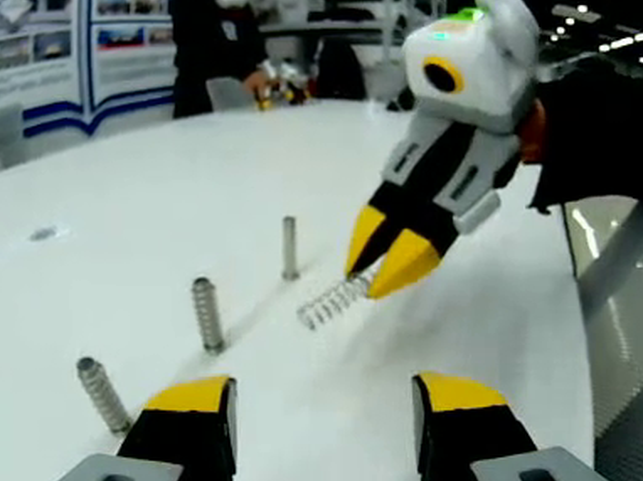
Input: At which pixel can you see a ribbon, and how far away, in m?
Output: Not visible.
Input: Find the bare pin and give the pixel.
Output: (290, 246)
